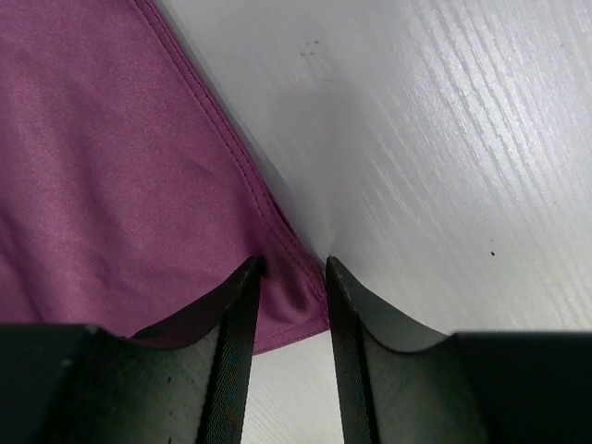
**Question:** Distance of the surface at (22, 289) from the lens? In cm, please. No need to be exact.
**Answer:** Its depth is about 18 cm.

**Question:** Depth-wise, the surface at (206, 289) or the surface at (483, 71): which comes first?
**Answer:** the surface at (483, 71)

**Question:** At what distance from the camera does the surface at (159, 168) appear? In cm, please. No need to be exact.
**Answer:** Depth: 14 cm.

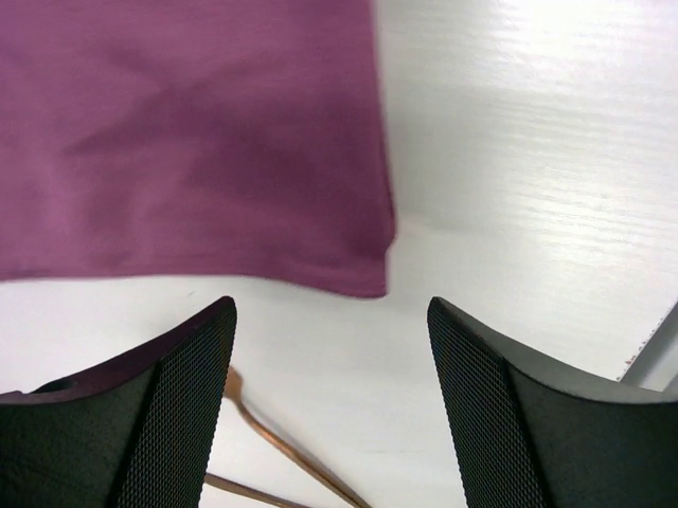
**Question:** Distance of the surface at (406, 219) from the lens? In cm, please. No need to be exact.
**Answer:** Its depth is about 17 cm.

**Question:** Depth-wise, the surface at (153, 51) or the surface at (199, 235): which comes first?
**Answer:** the surface at (153, 51)

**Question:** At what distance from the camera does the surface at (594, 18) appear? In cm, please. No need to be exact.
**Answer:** Depth: 12 cm.

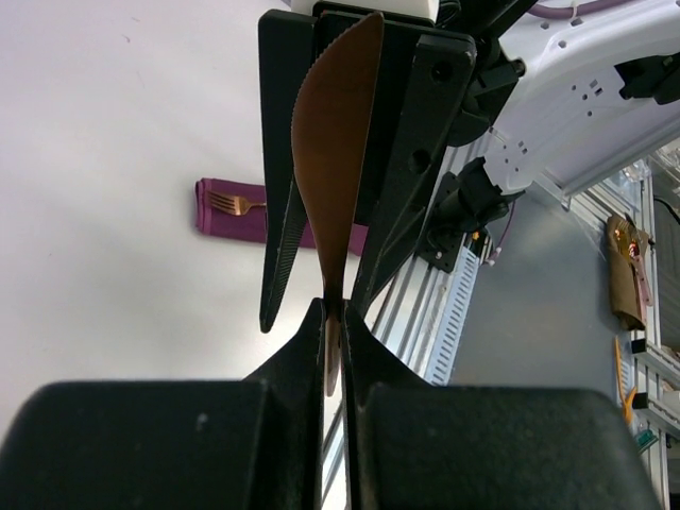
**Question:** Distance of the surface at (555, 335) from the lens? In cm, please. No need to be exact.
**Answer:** Its depth is about 73 cm.

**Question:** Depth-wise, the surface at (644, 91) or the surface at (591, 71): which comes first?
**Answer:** the surface at (591, 71)

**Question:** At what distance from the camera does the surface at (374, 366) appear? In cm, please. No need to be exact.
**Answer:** Depth: 9 cm.

